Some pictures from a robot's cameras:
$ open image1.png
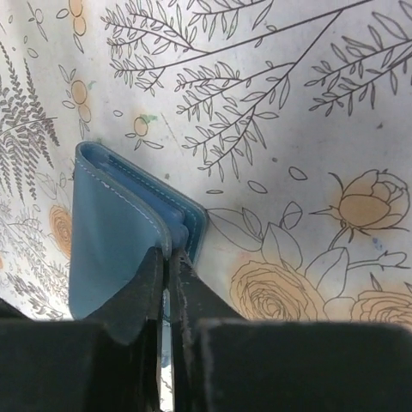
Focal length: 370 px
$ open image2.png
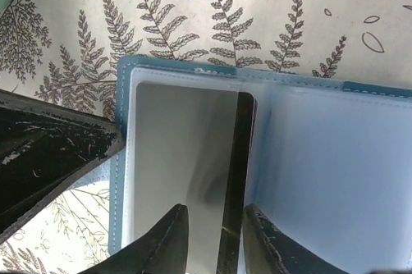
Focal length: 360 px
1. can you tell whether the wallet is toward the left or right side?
right
